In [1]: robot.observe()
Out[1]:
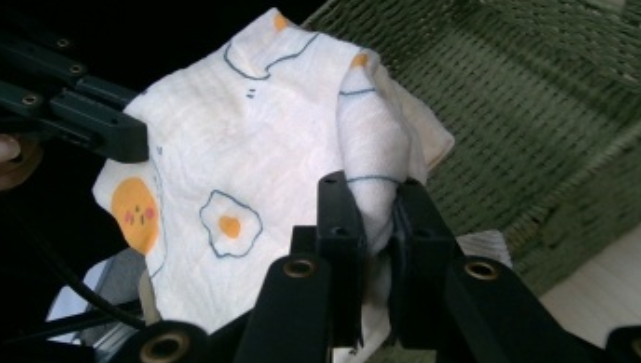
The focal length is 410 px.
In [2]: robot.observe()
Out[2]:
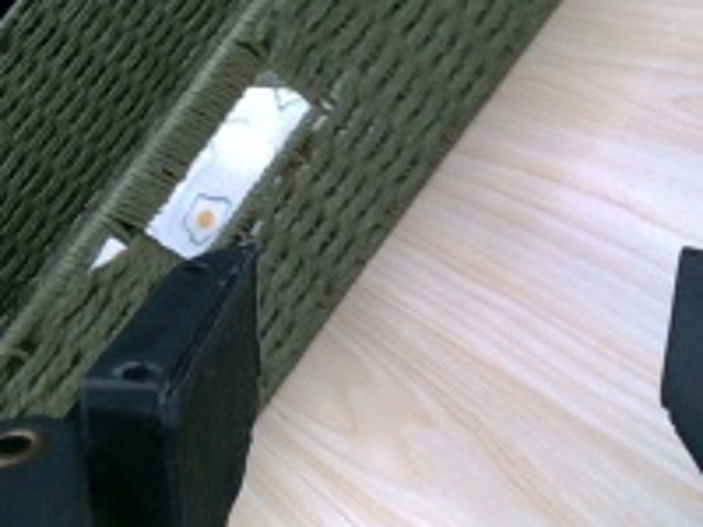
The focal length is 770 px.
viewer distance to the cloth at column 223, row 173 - 43cm
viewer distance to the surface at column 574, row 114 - 33cm
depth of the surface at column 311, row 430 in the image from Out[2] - 34cm
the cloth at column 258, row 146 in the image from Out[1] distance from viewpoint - 16cm
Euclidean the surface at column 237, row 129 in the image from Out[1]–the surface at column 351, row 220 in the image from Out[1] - 10cm
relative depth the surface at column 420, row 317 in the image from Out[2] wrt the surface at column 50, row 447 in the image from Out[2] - 26cm
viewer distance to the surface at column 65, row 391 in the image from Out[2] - 30cm
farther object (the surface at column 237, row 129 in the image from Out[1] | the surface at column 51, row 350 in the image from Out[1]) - the surface at column 51, row 350 in the image from Out[1]
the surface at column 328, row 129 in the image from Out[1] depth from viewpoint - 14cm
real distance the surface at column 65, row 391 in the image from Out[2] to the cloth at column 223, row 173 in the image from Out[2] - 16cm
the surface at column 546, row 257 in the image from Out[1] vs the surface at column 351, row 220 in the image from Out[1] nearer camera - the surface at column 351, row 220 in the image from Out[1]
